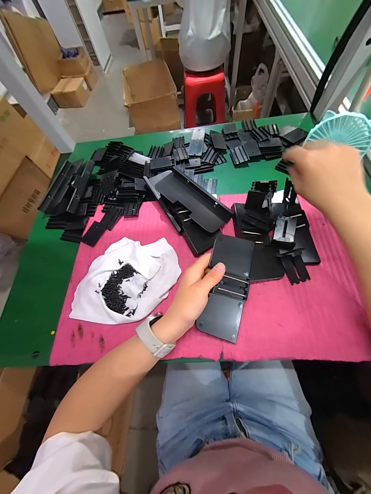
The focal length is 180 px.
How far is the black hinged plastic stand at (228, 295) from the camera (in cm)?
29.1
